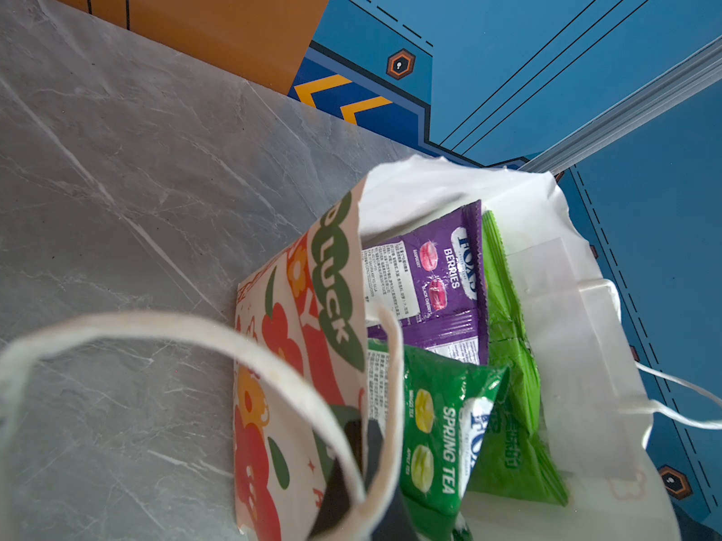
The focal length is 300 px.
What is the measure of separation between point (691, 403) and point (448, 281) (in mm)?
625

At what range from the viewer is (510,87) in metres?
0.527

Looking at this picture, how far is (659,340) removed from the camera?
0.547 meters

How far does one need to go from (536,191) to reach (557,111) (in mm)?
545

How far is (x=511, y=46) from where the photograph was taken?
461 mm

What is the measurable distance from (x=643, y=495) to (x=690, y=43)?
704mm

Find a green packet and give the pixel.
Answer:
[511,357]

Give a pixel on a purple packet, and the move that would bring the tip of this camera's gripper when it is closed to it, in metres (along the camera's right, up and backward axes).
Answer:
(437,281), offset (0.050, 0.043, -0.101)

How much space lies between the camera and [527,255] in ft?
0.705

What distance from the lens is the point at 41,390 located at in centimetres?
22.7

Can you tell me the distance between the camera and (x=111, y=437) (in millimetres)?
239

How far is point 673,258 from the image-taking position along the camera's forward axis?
54.2 centimetres

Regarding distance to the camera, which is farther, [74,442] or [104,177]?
[104,177]

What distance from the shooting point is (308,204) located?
0.418m

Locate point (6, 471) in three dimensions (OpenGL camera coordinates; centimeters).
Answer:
(-23.8, -12.7, -20.7)

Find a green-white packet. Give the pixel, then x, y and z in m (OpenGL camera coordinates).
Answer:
[437, 421], at (0.031, -0.057, -0.123)

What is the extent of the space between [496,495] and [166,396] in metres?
0.267

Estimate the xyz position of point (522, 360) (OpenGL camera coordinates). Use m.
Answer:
(0.108, -0.056, -0.203)

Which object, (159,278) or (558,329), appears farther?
(159,278)

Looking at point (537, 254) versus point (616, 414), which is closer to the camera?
point (616, 414)
